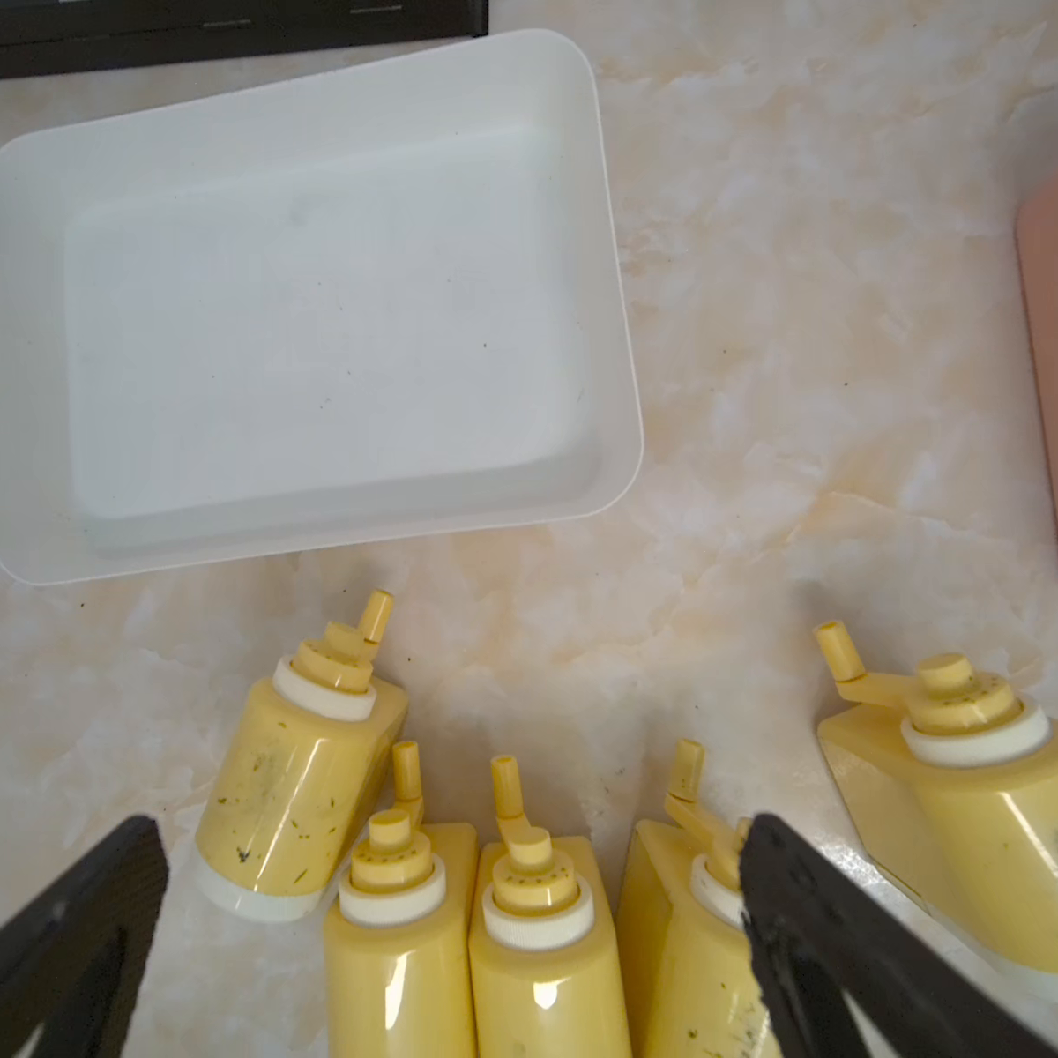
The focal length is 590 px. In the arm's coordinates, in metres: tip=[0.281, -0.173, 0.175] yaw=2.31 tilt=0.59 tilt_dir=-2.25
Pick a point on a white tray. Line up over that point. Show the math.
White tray: at (306, 343)
Spot straight below the gripper: (492, 684)
Offset right in the picture: about -0.085 m
Offset up in the picture: about 0.145 m
Picture right, in the arm's axes = (cos(yaw), sin(yaw)) = (cos(2.31), sin(2.31)) = (-0.674, 0.739)
Picture up, in the arm's axes = (-sin(yaw), cos(yaw)) = (-0.739, -0.674)
Move = offset right * picture right + offset up * picture up = -0.085 * (-0.674, 0.739) + 0.145 * (-0.739, -0.674) = (-0.050, -0.161) m
Goal = tip + move = (0.281, -0.173) + (-0.050, -0.161) = (0.231, -0.334) m
Length of the move = sqrt((-0.050)^2 + (-0.161)^2) = 0.169 m
Lined up before moving (within 0.02 m)? 0.169 >= 0.02, so no
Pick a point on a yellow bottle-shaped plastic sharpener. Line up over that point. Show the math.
Yellow bottle-shaped plastic sharpener: at (300, 780)
Spot straight below the gripper: (492, 684)
Offset right in the picture: about -0.055 m
Offset up in the picture: about -0.015 m
Picture right, in the arm's axes = (cos(yaw), sin(yaw)) = (cos(2.31), sin(2.31)) = (-0.674, 0.739)
Picture up, in the arm's axes = (-sin(yaw), cos(yaw)) = (-0.739, -0.674)
Move = offset right * picture right + offset up * picture up = -0.055 * (-0.674, 0.739) + (-0.015) * (-0.739, -0.674) = (0.048, -0.031) m
Goal = tip + move = (0.281, -0.173) + (0.048, -0.031) = (0.329, -0.204) m
Length of the move = sqrt(0.048^2 + (-0.031)^2) = 0.057 m
Lined up before moving (within 0.02 m)? 0.057 >= 0.02, so no
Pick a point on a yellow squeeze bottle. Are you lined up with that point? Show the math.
Yellow squeeze bottle: at (994, 824)
Spot straight below the gripper: (492, 684)
Offset right in the picture: about 0.139 m
Offset up in the picture: about -0.021 m
Picture right, in the arm's axes = (cos(yaw), sin(yaw)) = (cos(2.31), sin(2.31)) = (-0.674, 0.739)
Picture up, in the arm's axes = (-sin(yaw), cos(yaw)) = (-0.739, -0.674)
Move = offset right * picture right + offset up * picture up = 0.139 * (-0.674, 0.739) + (-0.021) * (-0.739, -0.674) = (-0.078, 0.117) m
Goal = tip + move = (0.281, -0.173) + (-0.078, 0.117) = (0.203, -0.056) m
Length of the move = sqrt((-0.078)^2 + 0.117^2) = 0.141 m
Lined up (within 0.02 m)? 0.141 >= 0.02, so no
